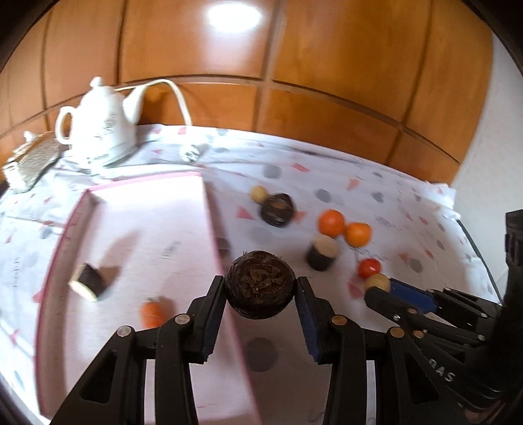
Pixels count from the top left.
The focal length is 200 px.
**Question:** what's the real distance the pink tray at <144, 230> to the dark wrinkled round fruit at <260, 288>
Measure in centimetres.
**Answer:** 17.7 cm.

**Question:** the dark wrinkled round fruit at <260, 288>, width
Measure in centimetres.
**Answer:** 4.0 cm.

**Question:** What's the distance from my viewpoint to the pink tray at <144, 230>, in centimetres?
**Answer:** 21.3 cm.

